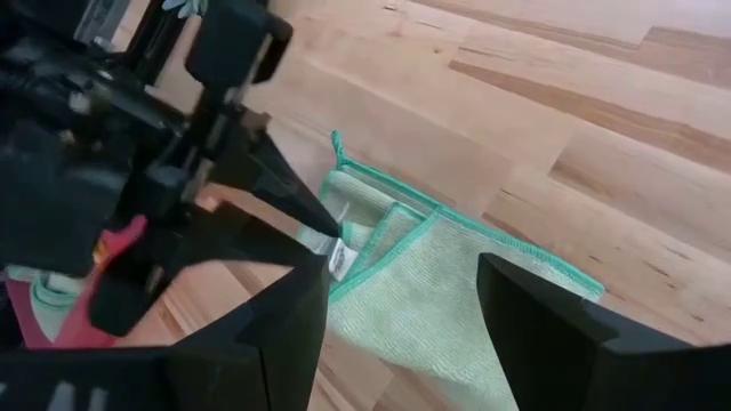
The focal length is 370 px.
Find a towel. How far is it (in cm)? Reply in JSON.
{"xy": [404, 312], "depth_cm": 28.0}
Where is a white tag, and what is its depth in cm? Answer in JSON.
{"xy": [344, 256], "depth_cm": 31.1}
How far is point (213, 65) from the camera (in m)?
0.19
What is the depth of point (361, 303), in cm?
29.9
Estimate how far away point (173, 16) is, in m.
0.51
